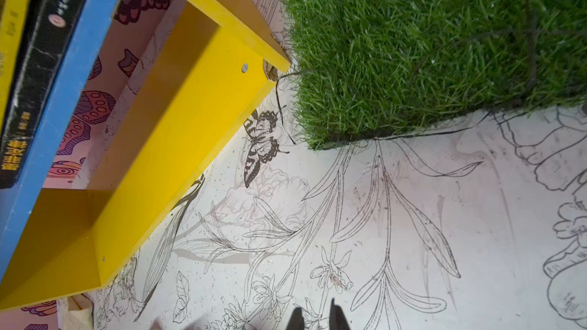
- For the book near (55, 2), what's the left/right correction for the gripper?
A: right by 137 millimetres
B: left by 137 millimetres
- B
- How far does the hand need to go straight ahead to be even with the book near (55, 2)?
A: 203 millimetres
B: 19 millimetres
C: 93 millimetres
D: 42 millimetres
- C
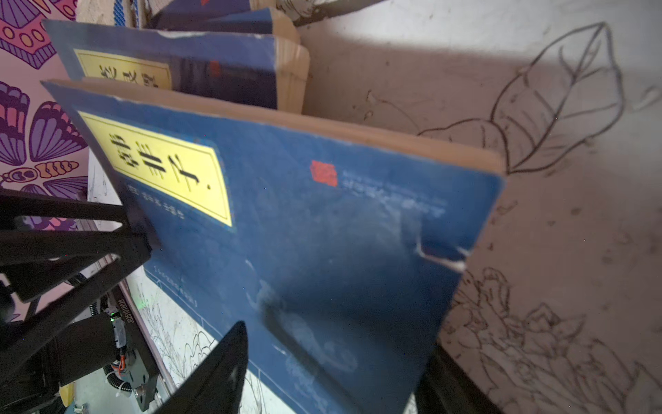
- For the blue book near (267, 20), what's the left/right correction for the gripper?
A: left by 23 millimetres
B: right by 23 millimetres
- A
- How far does the hand need to go straight ahead to be even with the blue book near (267, 20)?
A: 214 millimetres
B: 61 millimetres
C: 115 millimetres
- B
